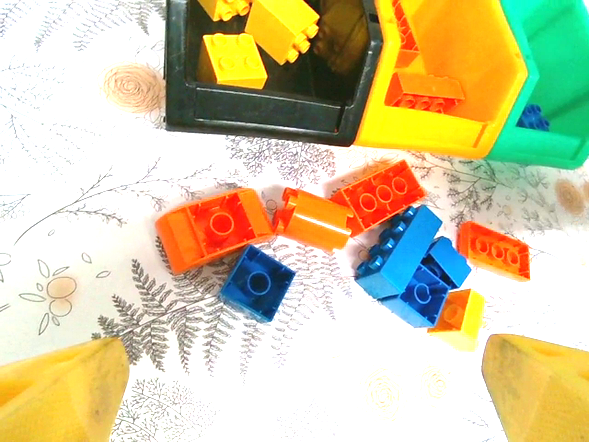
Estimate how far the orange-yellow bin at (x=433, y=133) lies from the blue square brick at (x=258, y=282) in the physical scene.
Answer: 16.5 centimeters
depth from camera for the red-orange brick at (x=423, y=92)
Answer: 27.5 centimeters
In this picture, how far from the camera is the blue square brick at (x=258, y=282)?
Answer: 19.9 centimeters
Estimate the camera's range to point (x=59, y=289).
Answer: 18.0 centimeters
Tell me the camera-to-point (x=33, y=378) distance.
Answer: 7.1 centimeters
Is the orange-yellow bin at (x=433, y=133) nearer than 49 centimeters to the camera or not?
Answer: Yes
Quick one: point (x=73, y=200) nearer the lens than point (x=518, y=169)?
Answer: Yes
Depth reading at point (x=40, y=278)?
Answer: 17.9 centimeters
